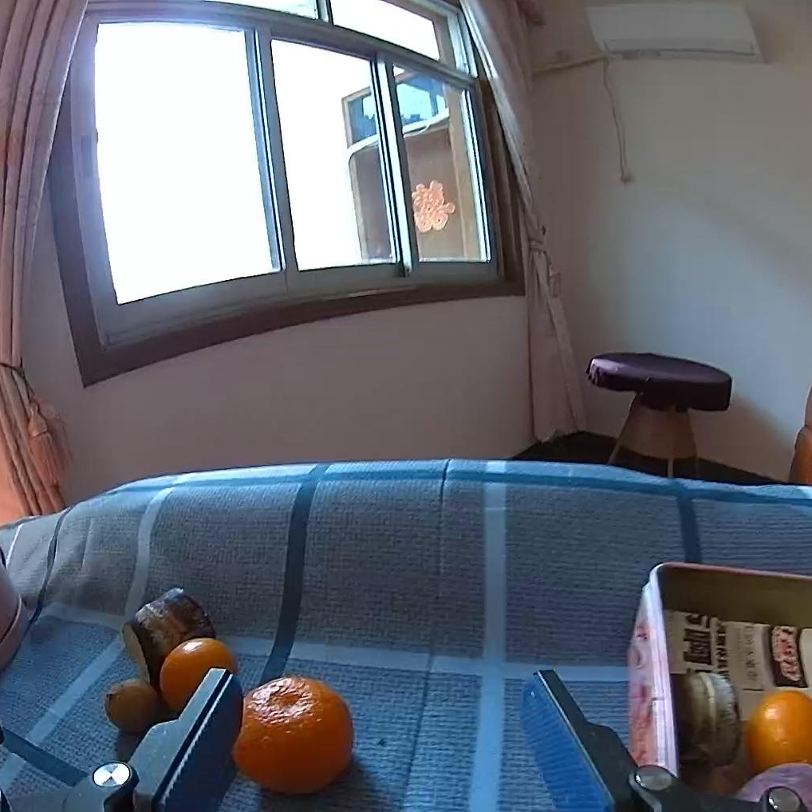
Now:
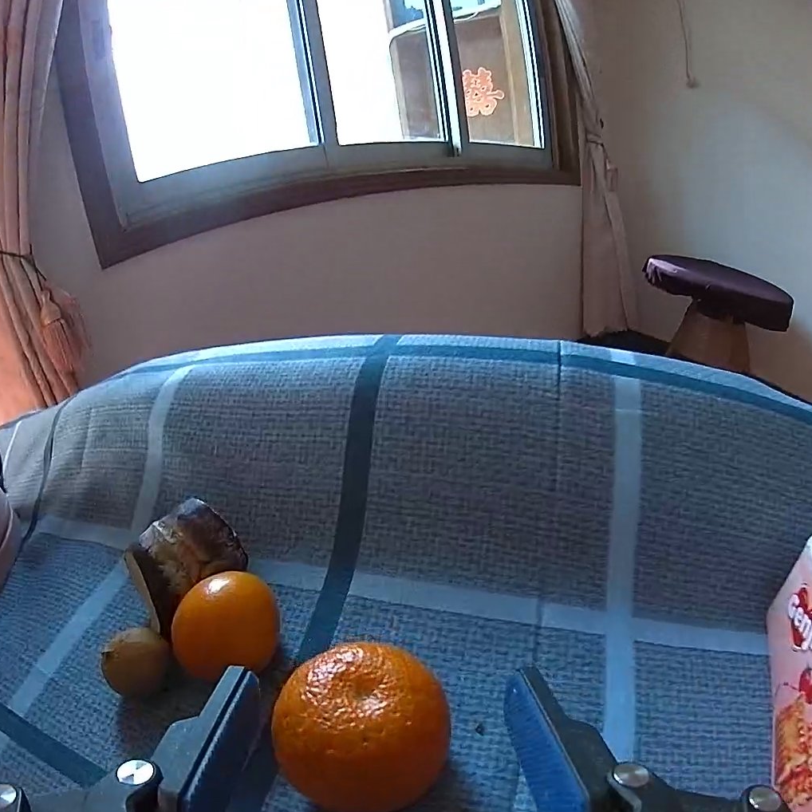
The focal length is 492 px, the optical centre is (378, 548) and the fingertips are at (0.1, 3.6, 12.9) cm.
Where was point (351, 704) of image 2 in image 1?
[280, 709]
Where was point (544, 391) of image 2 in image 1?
[430, 500]
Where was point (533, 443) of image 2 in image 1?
[421, 541]
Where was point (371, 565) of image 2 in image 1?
[306, 636]
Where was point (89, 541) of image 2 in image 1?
[90, 623]
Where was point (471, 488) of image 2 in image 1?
[377, 577]
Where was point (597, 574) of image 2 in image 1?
[476, 633]
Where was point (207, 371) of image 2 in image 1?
[184, 493]
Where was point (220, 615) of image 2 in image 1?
[195, 665]
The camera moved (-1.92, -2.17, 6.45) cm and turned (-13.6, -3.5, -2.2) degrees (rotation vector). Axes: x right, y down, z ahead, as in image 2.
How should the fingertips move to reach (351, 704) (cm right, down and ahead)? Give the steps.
Same point in image 1: (280, 709)
Lens distortion: small
With the camera's turn undone = (280, 709) rotated by (13.6, 3.5, 2.2) degrees = (311, 583)
Parallax in y = 583 - 704 = -121 px
Pixels from centre = 583 - 548 = 35 px
Depth = (focal length * move down - pixels from centre * move ahead) / parallax = (492 * (-2.17) - 35 * 6.45) / (-121) = (-1067.64 - 225.75) / (-121) = -1293.39 / (-121) = 10.7 cm
Right of the camera = (x - centre x) * depth / focal length = (351 - 378) * 10.7 / 492 = -0.6 cm
Down from the camera = (y - centre y) * depth / focal length = (704 - 548) * 10.7 / 492 = 3.4 cm
From the fingertips = (right, down, depth) - fingertips = (-0.6, 3.4, 10.7) - (0.1, 3.6, 12.9) = (-0.7, -0.2, -2.2) cm
Between the fingers? yes
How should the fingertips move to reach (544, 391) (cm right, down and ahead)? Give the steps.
Same point in image 1: (430, 500)
Lens distortion: too large to triangulate
Estimated depth: about 17.3 cm
Right of the camera: about 6.3 cm
Down from the camera: about -6.0 cm
From the fingertips = (right, down, depth) - fingertips = (6.3, -6.0, 17.3) - (0.1, 3.6, 12.9) = (6.2, -9.6, 4.4) cm
Between the fingers? no
